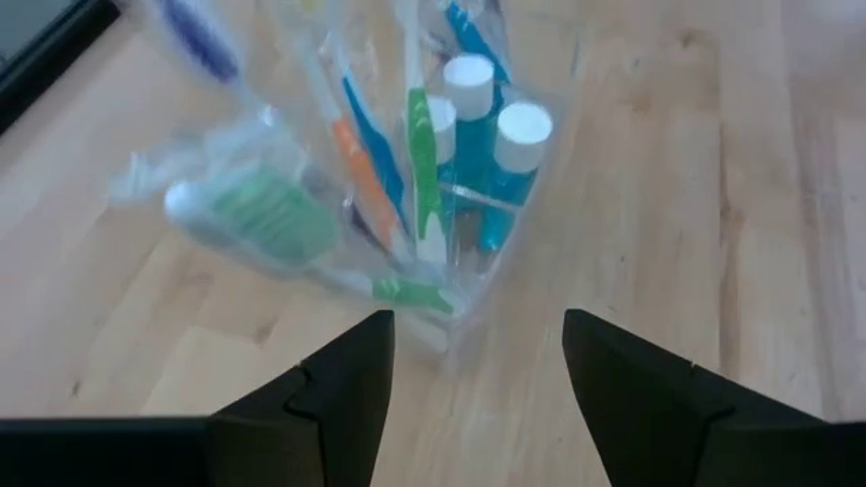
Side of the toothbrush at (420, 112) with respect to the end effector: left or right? For the toothbrush at (420, 112), it's left.
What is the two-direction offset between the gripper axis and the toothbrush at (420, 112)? The gripper should go 0.02 m left and 0.05 m up.
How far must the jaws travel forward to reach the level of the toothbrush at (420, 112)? Around 0.08 m forward.
